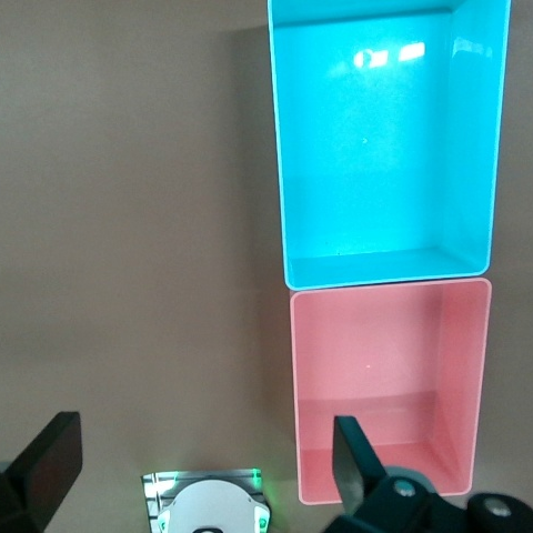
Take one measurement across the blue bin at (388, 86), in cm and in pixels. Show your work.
Actual size ≈ 25.3 cm
Edges: (278, 144), (498, 144)
Apparent size = 498 − 278 = 220 px
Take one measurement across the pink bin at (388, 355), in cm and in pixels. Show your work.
Actual size ≈ 25.8 cm
Edges: (294, 396), (479, 387)
Apparent size = √((479 − 294)² + (396 − 387)²) = 185 px
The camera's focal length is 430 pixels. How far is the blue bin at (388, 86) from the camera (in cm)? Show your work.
Depth = focal length × actual size / apparent size = 430 × 25.3 / 220 = 49.5 cm
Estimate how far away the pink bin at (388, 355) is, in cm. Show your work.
Depth = focal length × actual size / apparent size = 430 × 25.8 / 185 = 60.0 cm
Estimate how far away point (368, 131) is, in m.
0.559
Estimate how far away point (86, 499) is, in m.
0.723
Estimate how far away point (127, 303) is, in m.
0.624
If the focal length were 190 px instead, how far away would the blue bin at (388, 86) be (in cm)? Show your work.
Depth = focal length × actual size / apparent size = 190 × 25.3 / 220 = 21.9 cm
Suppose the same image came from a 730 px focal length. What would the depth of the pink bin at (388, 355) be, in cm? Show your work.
Depth = focal length × actual size / apparent size = 730 × 25.8 / 185 = 101.8 cm
